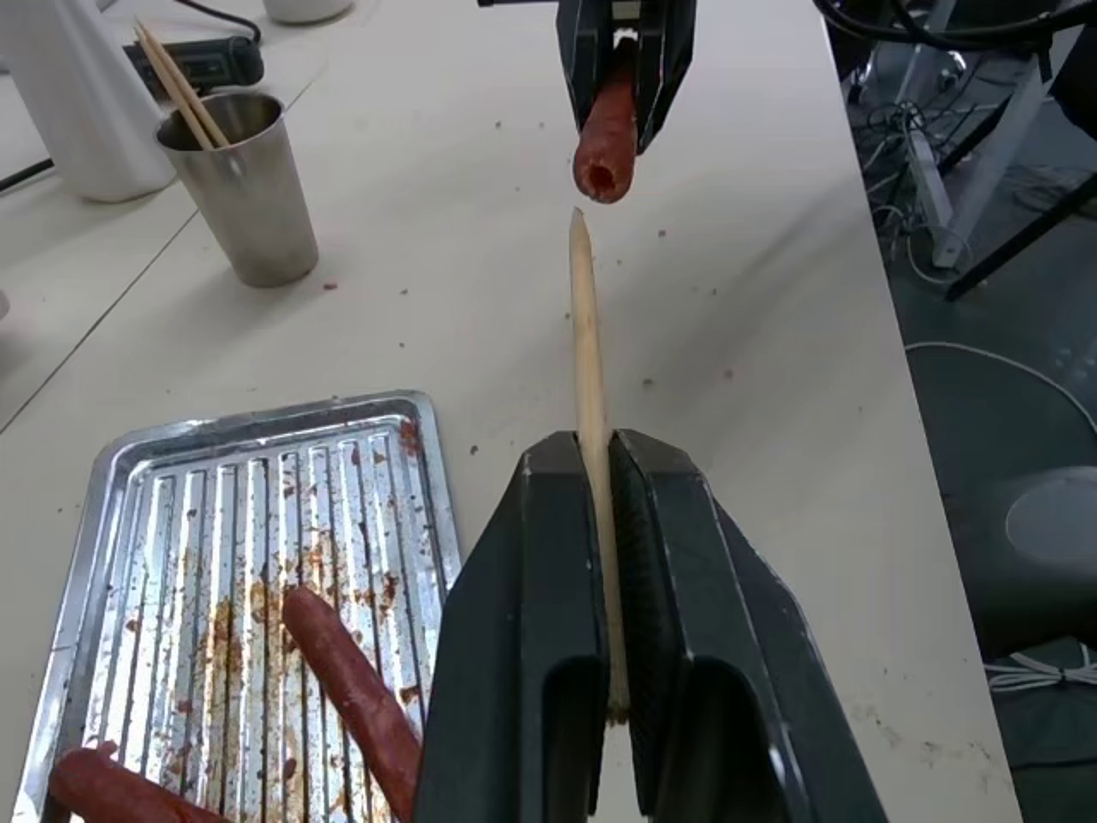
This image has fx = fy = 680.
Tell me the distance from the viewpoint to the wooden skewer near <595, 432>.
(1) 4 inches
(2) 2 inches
(1)
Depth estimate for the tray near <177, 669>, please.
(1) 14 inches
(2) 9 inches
(2)
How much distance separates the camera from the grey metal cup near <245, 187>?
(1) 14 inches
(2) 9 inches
(1)
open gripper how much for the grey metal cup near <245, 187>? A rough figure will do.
2 inches
